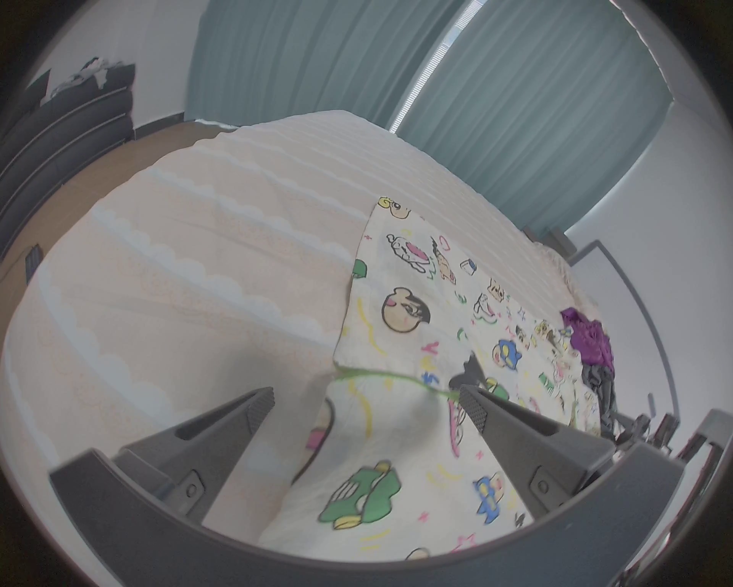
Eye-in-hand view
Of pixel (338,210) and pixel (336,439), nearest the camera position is pixel (336,439).
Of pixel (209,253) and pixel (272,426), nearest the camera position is pixel (272,426).
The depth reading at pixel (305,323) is 12 centimetres.
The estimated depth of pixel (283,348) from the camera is 11 centimetres.
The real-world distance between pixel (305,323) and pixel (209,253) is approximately 9 centimetres.
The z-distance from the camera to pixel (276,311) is 12 centimetres.
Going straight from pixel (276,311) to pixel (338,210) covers 14 centimetres.
